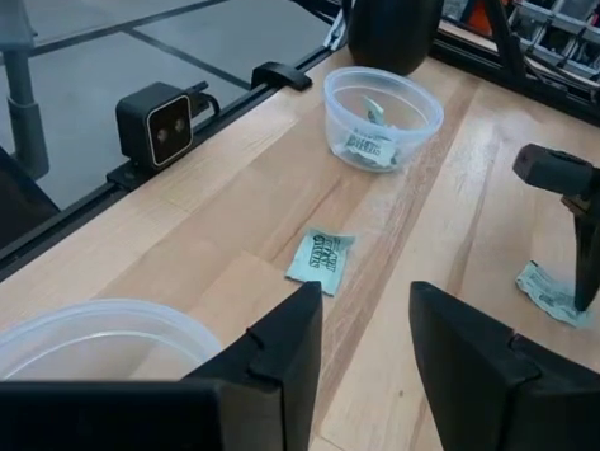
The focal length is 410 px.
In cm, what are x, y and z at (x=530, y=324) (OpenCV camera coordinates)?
(15.9, 6.8, 27.2)

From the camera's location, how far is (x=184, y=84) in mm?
1955

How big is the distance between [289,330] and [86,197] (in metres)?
0.256

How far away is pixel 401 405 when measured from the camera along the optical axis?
0.714ft

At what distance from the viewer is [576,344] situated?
0.266 m

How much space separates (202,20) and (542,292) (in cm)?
269.3

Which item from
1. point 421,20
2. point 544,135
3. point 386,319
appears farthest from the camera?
point 544,135

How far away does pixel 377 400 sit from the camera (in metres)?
0.218

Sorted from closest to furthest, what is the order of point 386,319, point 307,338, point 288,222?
point 307,338 → point 386,319 → point 288,222

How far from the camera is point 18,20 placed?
1.813 feet

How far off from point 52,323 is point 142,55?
221.2 cm

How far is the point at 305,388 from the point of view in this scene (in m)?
0.076

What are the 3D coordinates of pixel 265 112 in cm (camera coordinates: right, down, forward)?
(-3.2, -10.9, 39.8)

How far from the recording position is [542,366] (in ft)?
0.198

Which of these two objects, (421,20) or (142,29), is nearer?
(421,20)

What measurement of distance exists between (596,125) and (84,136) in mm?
1585

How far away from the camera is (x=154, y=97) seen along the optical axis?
288 millimetres

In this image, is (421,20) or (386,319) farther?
(421,20)

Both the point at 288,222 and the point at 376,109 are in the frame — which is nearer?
the point at 288,222

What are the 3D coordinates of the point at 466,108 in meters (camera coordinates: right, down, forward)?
(0.203, -0.142, 0.488)

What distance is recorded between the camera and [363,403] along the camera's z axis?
21.5 cm

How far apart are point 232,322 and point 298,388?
0.173 m

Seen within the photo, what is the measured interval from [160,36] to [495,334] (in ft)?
8.385
